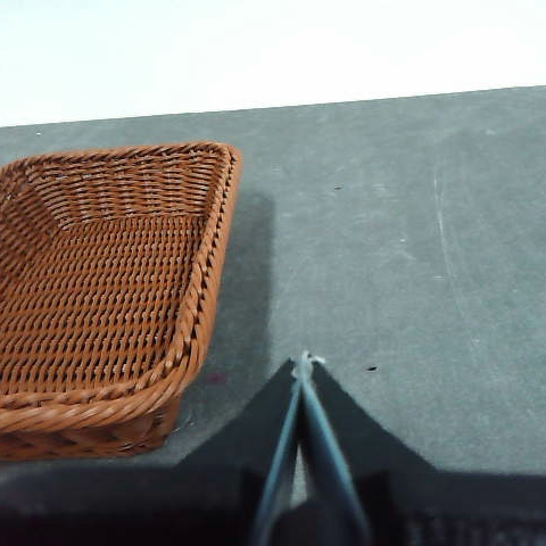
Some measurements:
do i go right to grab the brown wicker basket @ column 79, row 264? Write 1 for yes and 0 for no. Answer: 0
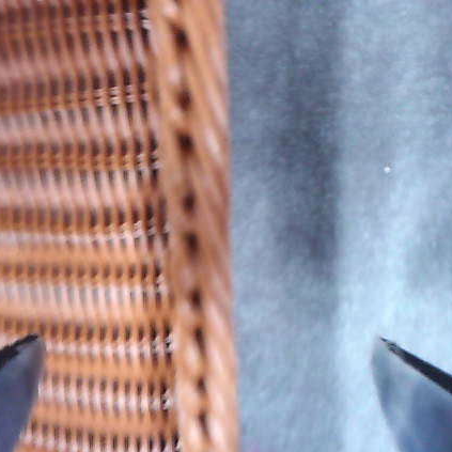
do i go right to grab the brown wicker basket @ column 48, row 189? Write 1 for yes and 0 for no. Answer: 0
